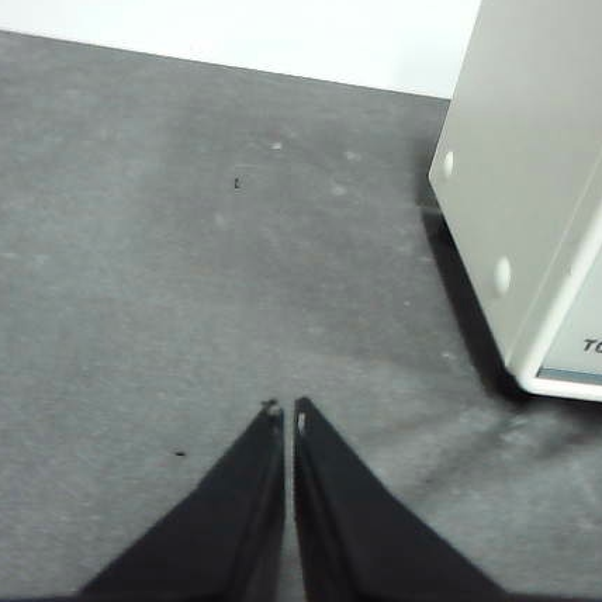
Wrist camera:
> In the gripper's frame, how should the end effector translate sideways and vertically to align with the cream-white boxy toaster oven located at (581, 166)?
right: 10.8 cm; up: 2.2 cm
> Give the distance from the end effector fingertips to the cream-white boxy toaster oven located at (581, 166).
about 17.2 cm
